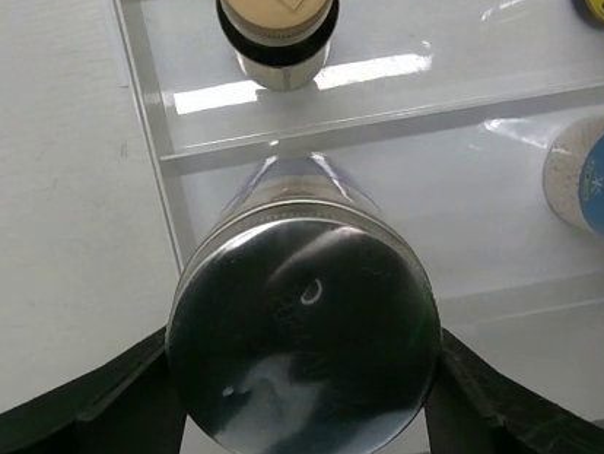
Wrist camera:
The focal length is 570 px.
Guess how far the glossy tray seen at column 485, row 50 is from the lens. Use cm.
28.4cm

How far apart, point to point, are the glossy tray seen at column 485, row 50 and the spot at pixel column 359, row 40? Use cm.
6.2cm

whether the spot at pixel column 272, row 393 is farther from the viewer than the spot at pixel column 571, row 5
No

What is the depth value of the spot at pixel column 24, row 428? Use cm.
8.0cm

